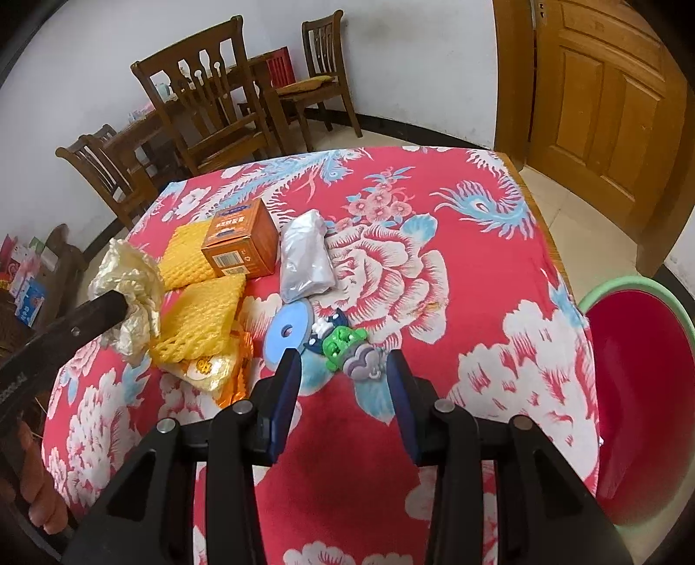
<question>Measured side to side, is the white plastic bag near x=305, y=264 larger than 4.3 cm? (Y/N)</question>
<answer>N</answer>
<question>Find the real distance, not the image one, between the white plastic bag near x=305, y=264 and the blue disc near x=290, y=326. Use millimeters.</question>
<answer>That's roughly 42 mm.</answer>
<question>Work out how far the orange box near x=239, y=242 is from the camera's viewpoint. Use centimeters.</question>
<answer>Around 17.5 cm.</answer>
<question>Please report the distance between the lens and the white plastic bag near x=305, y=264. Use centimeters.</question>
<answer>It's roughly 17.1 cm from the lens.</answer>
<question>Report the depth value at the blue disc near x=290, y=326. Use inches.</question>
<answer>The depth is 6.8 in.</answer>
